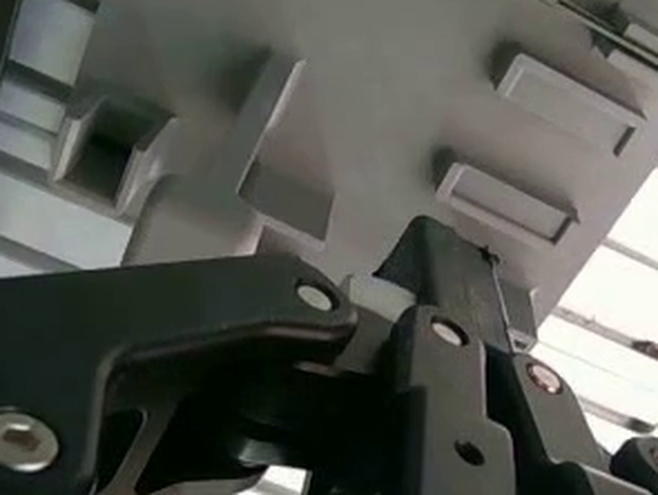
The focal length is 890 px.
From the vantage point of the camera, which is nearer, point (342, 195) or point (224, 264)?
point (224, 264)

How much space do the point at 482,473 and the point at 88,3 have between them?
11.71 inches

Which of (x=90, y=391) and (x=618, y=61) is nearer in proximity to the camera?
(x=90, y=391)

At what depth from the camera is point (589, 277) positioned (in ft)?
1.239

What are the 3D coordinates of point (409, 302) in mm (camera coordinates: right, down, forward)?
(13, 9, 141)

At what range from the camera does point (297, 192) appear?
0.355m

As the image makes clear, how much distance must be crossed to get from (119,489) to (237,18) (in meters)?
0.261

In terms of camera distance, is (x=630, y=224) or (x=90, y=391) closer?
(x=90, y=391)

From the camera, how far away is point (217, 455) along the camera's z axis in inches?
4.38

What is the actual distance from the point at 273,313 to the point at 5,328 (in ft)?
0.110

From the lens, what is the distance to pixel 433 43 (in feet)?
1.088

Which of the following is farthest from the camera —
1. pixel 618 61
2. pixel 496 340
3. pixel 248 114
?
pixel 618 61

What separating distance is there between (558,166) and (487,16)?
6.5cm

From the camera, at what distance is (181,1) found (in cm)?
33.5

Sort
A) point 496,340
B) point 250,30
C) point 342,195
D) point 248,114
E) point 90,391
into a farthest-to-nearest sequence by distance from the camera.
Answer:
1. point 342,195
2. point 250,30
3. point 248,114
4. point 496,340
5. point 90,391

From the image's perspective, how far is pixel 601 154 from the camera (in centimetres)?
34.4

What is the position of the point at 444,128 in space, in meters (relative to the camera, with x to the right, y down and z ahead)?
(0.045, -0.046, 0.346)

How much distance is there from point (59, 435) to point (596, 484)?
5.9 cm

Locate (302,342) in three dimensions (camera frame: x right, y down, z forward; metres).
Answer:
(-0.003, 0.012, 0.110)

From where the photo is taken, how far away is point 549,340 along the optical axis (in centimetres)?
39.7

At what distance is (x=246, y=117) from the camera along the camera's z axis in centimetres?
28.2

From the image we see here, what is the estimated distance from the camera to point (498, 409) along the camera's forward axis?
123 millimetres

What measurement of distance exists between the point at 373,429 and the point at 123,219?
0.295 meters
